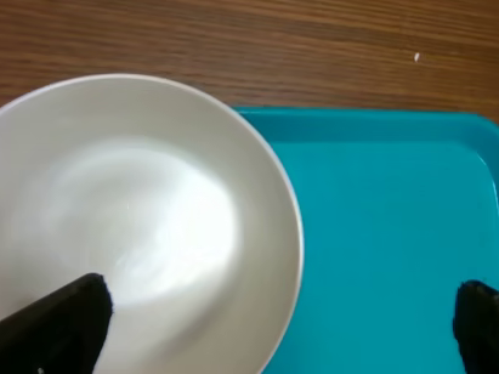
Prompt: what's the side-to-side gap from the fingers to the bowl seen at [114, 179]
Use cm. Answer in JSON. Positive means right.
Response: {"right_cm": -7.0}

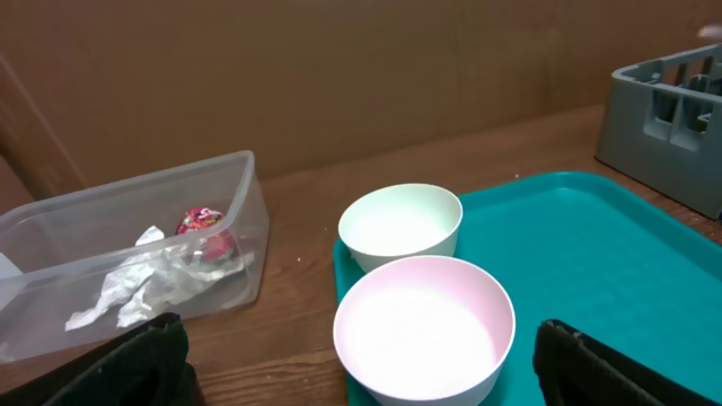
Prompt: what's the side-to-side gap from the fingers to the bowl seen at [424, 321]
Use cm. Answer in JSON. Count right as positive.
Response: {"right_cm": 4.8}

